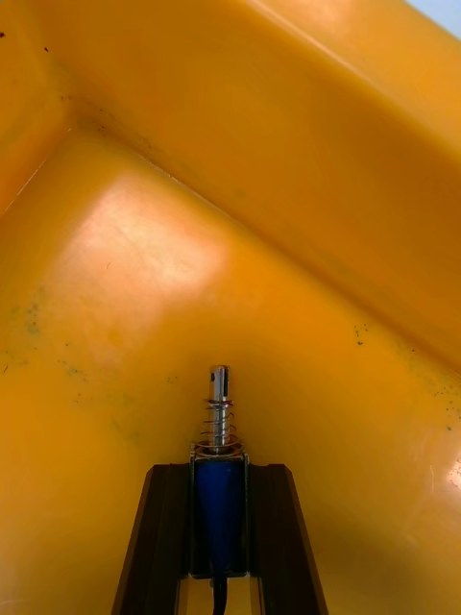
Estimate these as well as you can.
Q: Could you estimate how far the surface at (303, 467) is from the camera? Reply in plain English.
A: 10.9 centimeters, roughly.
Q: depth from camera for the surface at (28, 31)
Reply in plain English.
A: The camera is 8.2 centimeters from the surface at (28, 31).
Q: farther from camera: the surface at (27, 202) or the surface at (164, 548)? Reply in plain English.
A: The farther one is the surface at (27, 202).
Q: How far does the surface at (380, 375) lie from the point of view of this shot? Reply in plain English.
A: Its depth is about 11.4 centimeters.
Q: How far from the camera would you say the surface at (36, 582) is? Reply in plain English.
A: It's roughly 10.0 centimeters from the lens.
